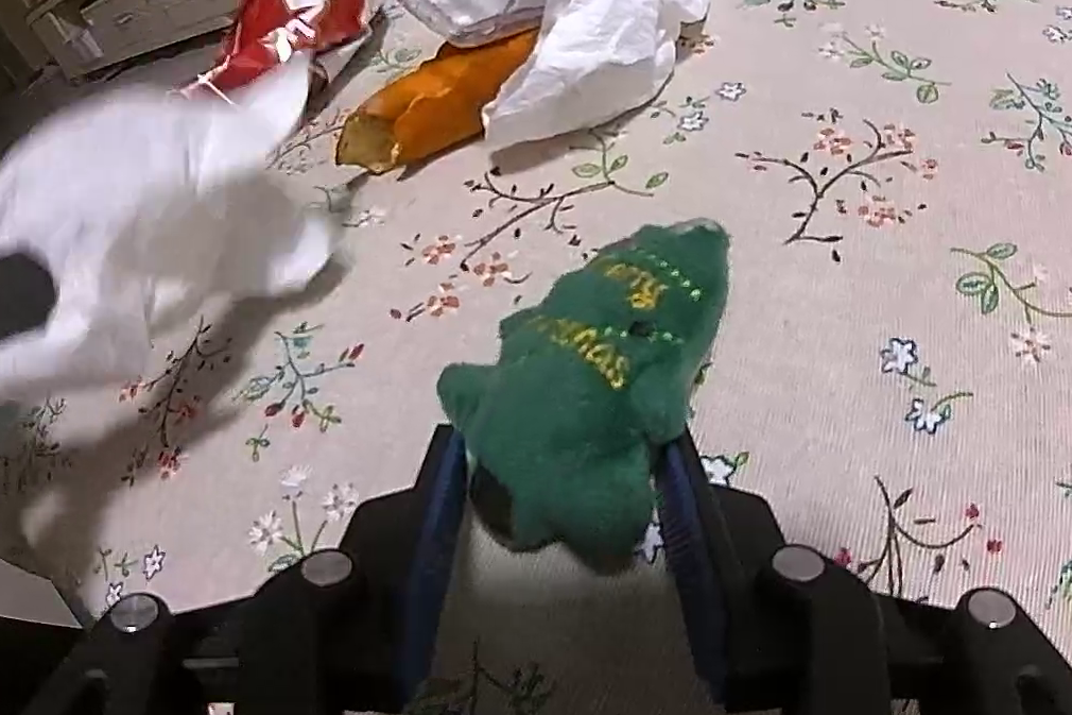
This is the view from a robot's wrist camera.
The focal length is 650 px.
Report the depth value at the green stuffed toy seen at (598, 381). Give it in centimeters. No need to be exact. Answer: Its depth is about 11 cm.
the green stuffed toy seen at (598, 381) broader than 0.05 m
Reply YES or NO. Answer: NO
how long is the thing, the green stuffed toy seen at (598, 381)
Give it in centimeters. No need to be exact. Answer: 6 cm.
